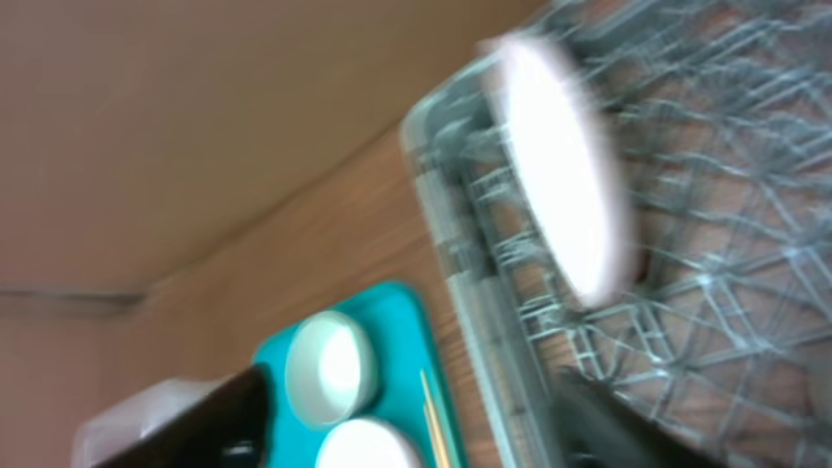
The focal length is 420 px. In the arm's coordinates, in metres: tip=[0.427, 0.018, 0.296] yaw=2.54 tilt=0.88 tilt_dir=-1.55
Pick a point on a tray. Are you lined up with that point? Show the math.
Tray: pixel (385, 310)
Going straight down, the gripper lands at: (633, 354)
Error right in the picture: about -0.256 m
Error up in the picture: about 0.045 m
Picture right, in the arm's axes = (cos(yaw), sin(yaw)) = (cos(2.54), sin(2.54)) = (-0.824, 0.566)
Picture up, in the arm's axes = (-sin(yaw), cos(yaw)) = (-0.566, -0.824)
Move = error right * picture right + error up * picture up = -0.256 * (-0.824, 0.566) + 0.045 * (-0.566, -0.824) = (0.185, -0.182) m
Goal = tip + move = (0.427, 0.018) + (0.185, -0.182) = (0.612, -0.164) m
Length of the move = sqrt(0.185^2 + (-0.182)^2) = 0.260 m
Lined up (within 0.02 m)? 0.260 >= 0.02, so no
